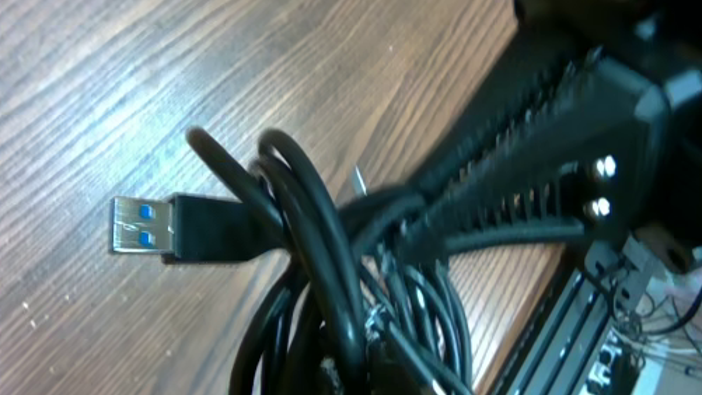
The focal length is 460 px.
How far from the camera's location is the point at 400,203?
13.4cm

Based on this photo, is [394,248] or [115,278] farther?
[115,278]

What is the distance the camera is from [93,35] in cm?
27.6

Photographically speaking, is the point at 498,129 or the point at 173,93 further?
the point at 173,93

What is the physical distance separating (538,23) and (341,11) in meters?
0.230

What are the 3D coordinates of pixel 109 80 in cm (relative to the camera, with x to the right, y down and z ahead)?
(-14.6, -7.1, 27.7)

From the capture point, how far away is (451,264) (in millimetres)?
346

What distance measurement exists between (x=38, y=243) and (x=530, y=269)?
13.57 inches

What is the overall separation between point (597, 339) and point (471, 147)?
31.7 centimetres

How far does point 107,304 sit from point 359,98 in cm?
21.0

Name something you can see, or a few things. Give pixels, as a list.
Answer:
- USB plug (142, 227)

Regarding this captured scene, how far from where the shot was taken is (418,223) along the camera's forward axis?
0.447ft

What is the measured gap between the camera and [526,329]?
363mm

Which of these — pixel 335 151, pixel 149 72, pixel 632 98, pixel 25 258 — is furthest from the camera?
pixel 335 151

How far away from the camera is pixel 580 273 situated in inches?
14.39

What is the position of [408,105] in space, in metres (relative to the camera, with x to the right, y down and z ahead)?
(0.044, -0.070, 0.347)

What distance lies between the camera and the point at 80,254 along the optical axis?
10.38 inches

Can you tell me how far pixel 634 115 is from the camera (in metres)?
0.108
